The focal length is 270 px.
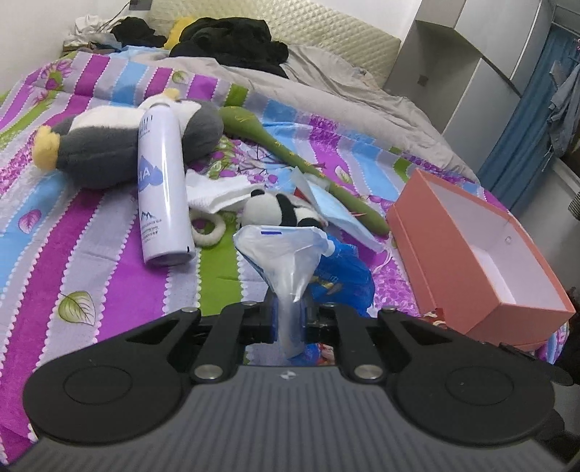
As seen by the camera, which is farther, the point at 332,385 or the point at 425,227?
the point at 425,227

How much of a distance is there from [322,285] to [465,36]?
2071 mm

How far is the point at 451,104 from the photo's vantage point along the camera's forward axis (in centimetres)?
166.9

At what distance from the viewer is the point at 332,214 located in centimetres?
38.5

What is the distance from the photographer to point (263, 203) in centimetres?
34.4

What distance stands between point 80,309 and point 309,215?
0.296m

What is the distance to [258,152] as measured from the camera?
1.749 feet

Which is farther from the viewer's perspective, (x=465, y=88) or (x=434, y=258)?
(x=465, y=88)

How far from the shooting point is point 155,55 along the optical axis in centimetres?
75.1

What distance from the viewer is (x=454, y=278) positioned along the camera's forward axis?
0.297 m

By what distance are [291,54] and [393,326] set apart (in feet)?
3.963

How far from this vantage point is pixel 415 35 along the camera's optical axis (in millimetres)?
1590

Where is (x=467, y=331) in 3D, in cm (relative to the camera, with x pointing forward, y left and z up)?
(24.8, -20.7, -12.0)

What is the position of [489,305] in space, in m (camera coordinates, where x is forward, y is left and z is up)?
(0.227, -0.219, -0.084)

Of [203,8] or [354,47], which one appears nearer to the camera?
[203,8]

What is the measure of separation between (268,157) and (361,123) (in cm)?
34.3

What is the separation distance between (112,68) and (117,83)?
0.061 metres

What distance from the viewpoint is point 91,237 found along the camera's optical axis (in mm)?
265

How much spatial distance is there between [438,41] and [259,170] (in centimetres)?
225.7

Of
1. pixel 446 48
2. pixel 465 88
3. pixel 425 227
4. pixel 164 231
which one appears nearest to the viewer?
pixel 164 231

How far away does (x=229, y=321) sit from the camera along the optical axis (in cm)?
8.6

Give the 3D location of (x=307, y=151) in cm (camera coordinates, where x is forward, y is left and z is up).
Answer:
(59.8, -4.3, 17.5)

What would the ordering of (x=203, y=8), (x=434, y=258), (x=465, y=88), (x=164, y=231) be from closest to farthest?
(x=164, y=231), (x=434, y=258), (x=203, y=8), (x=465, y=88)
